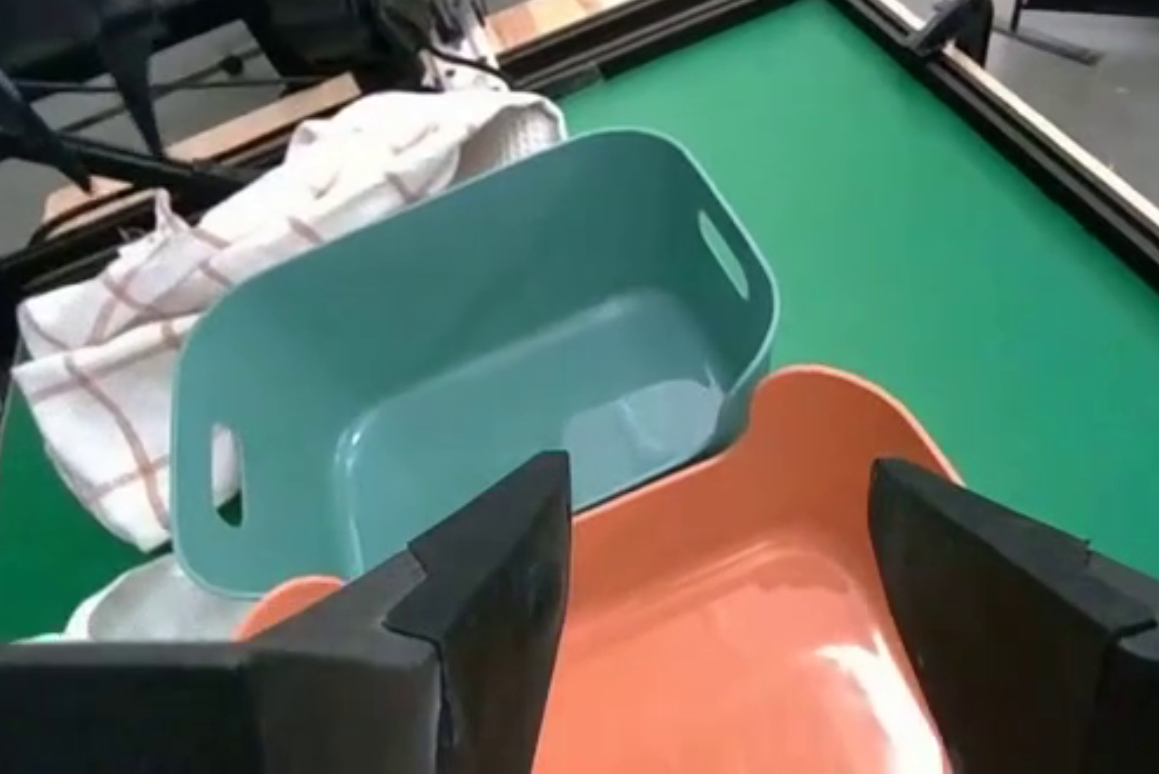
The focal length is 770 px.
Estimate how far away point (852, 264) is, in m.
0.485
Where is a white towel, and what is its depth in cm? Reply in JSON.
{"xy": [372, 158], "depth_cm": 47.0}
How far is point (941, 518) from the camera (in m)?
0.084
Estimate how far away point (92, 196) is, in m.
0.680
